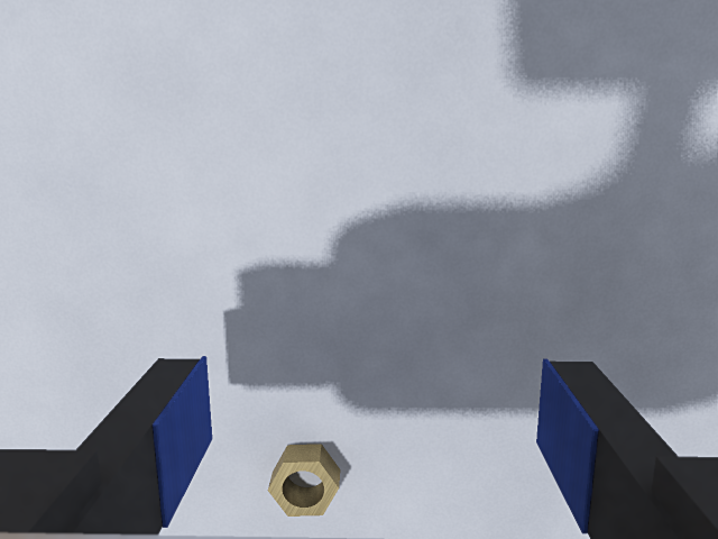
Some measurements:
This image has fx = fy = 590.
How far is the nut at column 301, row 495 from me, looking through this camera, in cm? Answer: 15.7 centimetres or so.
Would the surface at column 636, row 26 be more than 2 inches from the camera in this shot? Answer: yes
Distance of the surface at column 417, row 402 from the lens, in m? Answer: The surface at column 417, row 402 sits about 0.153 metres away.
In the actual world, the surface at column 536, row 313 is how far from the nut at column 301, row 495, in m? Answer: 0.078 metres
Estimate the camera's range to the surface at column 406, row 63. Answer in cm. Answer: 13.1 centimetres from the camera.
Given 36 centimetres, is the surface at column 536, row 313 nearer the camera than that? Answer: yes
